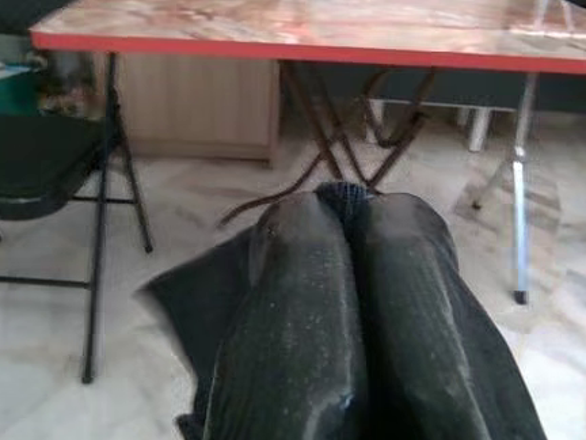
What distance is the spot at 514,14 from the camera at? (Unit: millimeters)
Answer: 884
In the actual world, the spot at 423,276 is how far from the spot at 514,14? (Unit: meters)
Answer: 0.953
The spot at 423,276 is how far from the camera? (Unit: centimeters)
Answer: 6.9
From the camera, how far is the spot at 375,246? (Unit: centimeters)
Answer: 7.8
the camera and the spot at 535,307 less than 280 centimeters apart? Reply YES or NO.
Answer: YES
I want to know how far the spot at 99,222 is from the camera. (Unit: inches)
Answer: 43.9
